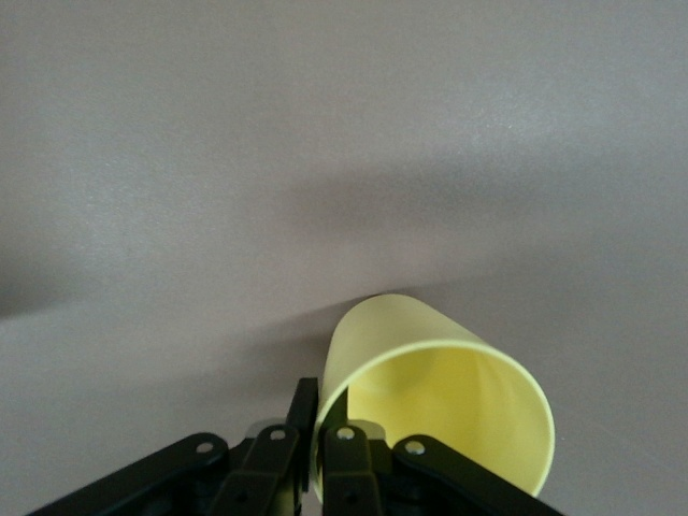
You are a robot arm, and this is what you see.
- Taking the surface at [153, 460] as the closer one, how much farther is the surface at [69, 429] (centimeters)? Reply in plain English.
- The surface at [69, 429] sits deeper in the scene than the surface at [153, 460], by 9.1cm.
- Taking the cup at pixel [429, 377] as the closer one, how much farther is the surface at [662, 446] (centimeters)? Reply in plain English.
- The surface at [662, 446] sits deeper in the scene than the cup at pixel [429, 377], by 4.0cm.
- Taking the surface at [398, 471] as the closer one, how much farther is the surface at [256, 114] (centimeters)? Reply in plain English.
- The surface at [256, 114] sits deeper in the scene than the surface at [398, 471], by 7.8cm.
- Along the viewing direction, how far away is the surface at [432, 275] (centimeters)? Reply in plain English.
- In camera coordinates, the surface at [432, 275] has a depth of 20.6cm.
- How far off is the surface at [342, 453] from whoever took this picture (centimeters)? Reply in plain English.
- Seen from the camera, the surface at [342, 453] lies at a depth of 10.9cm.
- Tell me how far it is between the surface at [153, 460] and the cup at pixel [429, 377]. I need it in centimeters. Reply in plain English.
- A straight line from the surface at [153, 460] to the cup at pixel [429, 377] would be 12.7cm long.
